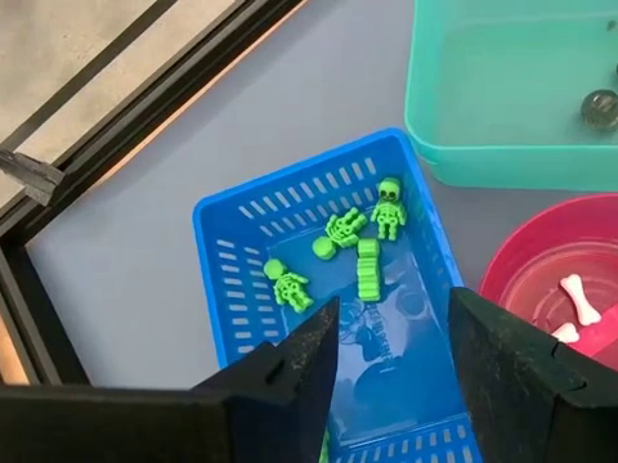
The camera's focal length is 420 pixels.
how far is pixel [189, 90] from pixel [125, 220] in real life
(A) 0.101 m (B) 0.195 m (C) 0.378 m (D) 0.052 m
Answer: A
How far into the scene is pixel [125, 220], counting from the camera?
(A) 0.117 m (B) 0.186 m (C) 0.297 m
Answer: C
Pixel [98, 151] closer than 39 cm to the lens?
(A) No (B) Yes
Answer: B
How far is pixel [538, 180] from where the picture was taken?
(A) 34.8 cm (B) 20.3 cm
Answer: B
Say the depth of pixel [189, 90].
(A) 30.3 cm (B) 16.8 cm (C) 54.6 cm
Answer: A
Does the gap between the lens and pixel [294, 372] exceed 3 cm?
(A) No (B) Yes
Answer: B
